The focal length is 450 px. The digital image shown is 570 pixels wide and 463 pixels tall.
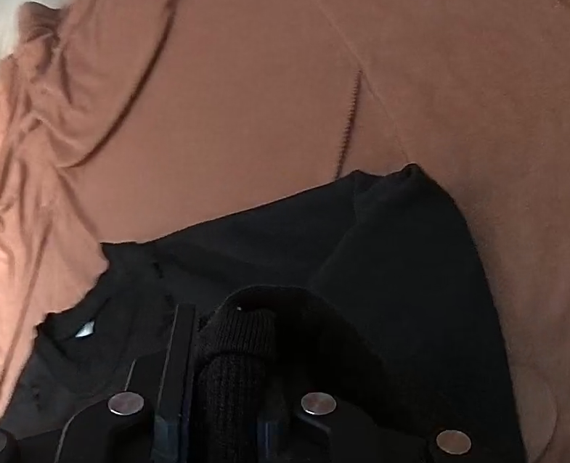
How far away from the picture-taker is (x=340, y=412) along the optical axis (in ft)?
0.270

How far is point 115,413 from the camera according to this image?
0.254 feet

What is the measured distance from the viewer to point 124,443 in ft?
0.242

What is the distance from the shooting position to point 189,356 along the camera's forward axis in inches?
3.79

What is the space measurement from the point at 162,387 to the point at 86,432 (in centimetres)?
1.9

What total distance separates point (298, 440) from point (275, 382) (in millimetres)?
17

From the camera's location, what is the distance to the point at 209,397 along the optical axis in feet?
0.289

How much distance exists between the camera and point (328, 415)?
8.2cm

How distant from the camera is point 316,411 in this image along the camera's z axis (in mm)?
83

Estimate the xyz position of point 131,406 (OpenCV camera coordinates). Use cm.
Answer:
(-2.8, 3.4, 8.0)

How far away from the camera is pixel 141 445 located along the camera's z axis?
0.245ft

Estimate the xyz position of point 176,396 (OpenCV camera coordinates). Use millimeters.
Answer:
(-20, 32, 84)

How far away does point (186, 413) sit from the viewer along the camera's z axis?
0.268 feet

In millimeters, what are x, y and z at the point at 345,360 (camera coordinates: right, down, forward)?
(16, 33, 114)
